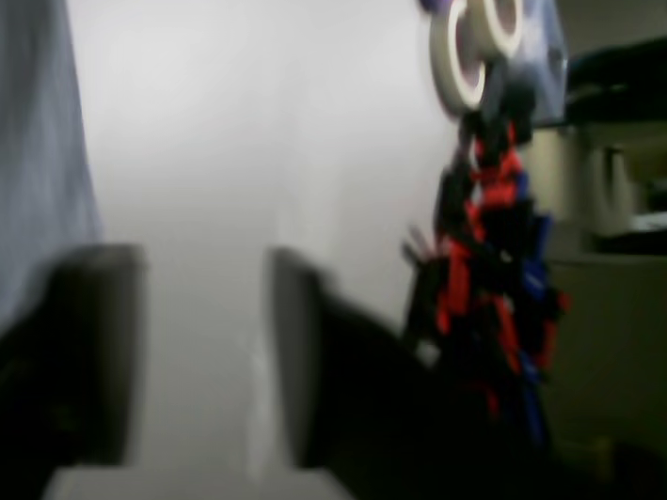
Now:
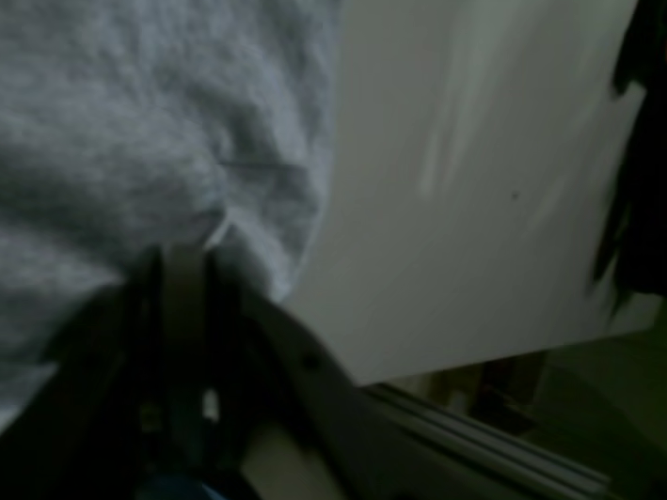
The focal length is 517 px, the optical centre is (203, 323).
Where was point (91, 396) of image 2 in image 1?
on the gripper
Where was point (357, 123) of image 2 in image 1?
[183, 394]
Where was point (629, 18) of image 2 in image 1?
[409, 292]
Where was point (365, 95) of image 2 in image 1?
[188, 372]
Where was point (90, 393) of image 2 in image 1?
on the gripper
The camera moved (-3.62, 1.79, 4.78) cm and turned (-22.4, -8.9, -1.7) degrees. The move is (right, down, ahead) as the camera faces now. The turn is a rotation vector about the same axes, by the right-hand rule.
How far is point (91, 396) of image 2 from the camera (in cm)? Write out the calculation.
Same point in image 1: it moves with the camera, so can't triangulate
Depth by eye: about 7.6 cm
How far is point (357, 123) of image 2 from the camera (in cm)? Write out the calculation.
Same point in image 1: (183, 394)
Lens distortion: small
Without the rotation = (183, 394) rotated by (22.4, 8.9, 1.7) degrees = (266, 189)
Shift in x = 266 - 357 = -91 px
Pixels from centre = 266 - 203 = 63 px
Depth = (focal length * move right - pixels from centre * move ahead) / shift = (517 * (-3.62) - 63 * 4.78) / (-91) = (-1871.54 - 301.14) / (-91) = -2172.68 / (-91) = 23.9 cm
